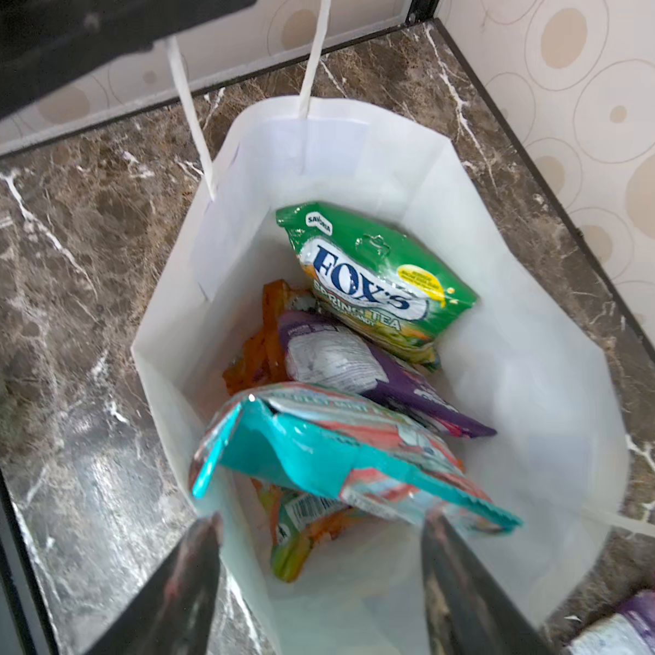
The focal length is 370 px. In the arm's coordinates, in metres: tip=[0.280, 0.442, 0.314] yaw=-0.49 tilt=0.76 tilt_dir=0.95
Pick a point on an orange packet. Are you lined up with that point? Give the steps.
Orange packet: at (260, 345)
Going straight down, the gripper lands at: (278, 464)
Offset right in the picture ≈ -0.022 m
Offset up in the picture ≈ 0.103 m
Picture right, in the arm's axes = (cos(yaw), sin(yaw)) = (cos(-0.49), sin(-0.49)) = (0.882, -0.471)
Picture up, in the arm's axes = (-sin(yaw), cos(yaw)) = (0.471, 0.882)
Move = offset right × picture right + offset up × picture up = -0.022 × (0.882, -0.471) + 0.103 × (0.471, 0.882) = (0.029, 0.101) m
New position = tip + move = (0.280, 0.442) + (0.029, 0.101) = (0.309, 0.543) m
Distance to move = √(0.029² + 0.101²) = 0.105 m
Lined up (within 0.02 m)? 0.105 ≥ 0.02, so no
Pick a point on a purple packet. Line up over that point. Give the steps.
Purple packet: at (361, 364)
Going straight down, the gripper lands at: (278, 464)
Offset right in the picture ≈ 0.044 m
Offset up in the picture ≈ 0.064 m
Picture right, in the arm's axes = (cos(yaw), sin(yaw)) = (cos(-0.49), sin(-0.49)) = (0.882, -0.471)
Picture up, in the arm's axes = (-sin(yaw), cos(yaw)) = (0.471, 0.882)
Move = offset right × picture right + offset up × picture up = 0.044 × (0.882, -0.471) + 0.064 × (0.471, 0.882) = (0.069, 0.036) m
New position = tip + move = (0.280, 0.442) + (0.069, 0.036) = (0.349, 0.478) m
Distance to move = √(0.069² + 0.036²) = 0.078 m
Already lined up (within 0.02 m)? 0.078 ≥ 0.02, so no
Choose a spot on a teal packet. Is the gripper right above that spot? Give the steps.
Teal packet: at (334, 454)
Going straight down, the gripper lands at: (278, 464)
Offset right in the picture ≈ 0.010 m
Offset up in the picture ≈ 0.018 m
Picture right, in the arm's axes = (cos(yaw), sin(yaw)) = (cos(-0.49), sin(-0.49)) = (0.882, -0.471)
Picture up, in the arm's axes = (-sin(yaw), cos(yaw)) = (0.471, 0.882)
Move = offset right × picture right + offset up × picture up = 0.010 × (0.882, -0.471) + 0.018 × (0.471, 0.882) = (0.017, 0.011) m
New position = tip + move = (0.280, 0.442) + (0.017, 0.011) = (0.297, 0.453) m
Distance to move = √(0.017² + 0.011²) = 0.02025 m
Lined up (within 0.02 m)? 0.02025 ≥ 0.02, so no
